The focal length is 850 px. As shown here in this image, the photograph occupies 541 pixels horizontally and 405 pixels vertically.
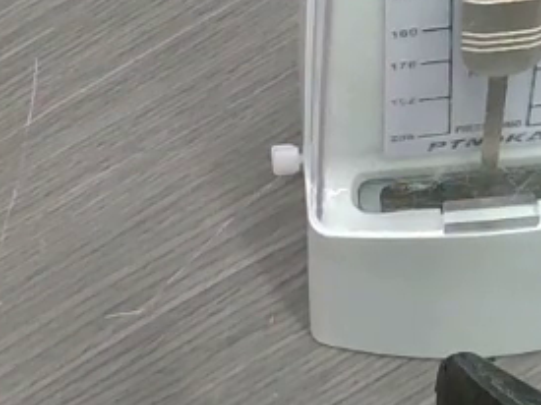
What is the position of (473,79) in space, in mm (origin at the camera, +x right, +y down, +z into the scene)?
(39, -23, 170)

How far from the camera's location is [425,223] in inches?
7.42

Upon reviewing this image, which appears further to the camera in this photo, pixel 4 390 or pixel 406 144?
pixel 4 390

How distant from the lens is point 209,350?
25.4 centimetres

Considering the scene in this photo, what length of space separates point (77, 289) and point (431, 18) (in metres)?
0.157

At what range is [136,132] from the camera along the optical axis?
0.961 feet

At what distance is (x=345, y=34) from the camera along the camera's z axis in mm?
166

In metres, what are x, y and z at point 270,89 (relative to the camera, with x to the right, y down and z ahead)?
(-0.001, -0.038, 0.291)

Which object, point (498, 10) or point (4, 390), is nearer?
point (498, 10)

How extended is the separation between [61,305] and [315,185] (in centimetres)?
11.1

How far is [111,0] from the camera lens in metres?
0.320

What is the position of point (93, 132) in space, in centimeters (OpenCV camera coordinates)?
(-6.2, -2.4, 29.6)

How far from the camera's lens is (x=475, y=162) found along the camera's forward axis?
19.0cm

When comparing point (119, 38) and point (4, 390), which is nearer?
point (4, 390)

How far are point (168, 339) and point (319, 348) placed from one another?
0.153 ft

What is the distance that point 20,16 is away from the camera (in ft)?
1.064

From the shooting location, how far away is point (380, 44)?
16.6 cm

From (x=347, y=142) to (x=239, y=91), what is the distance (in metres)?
0.108

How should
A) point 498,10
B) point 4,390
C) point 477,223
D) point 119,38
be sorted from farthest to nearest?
point 119,38
point 4,390
point 477,223
point 498,10

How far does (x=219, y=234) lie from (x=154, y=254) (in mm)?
22

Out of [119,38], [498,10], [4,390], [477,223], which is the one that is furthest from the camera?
[119,38]

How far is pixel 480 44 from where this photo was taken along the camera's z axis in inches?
6.21

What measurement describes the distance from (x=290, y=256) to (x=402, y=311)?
5.4 cm
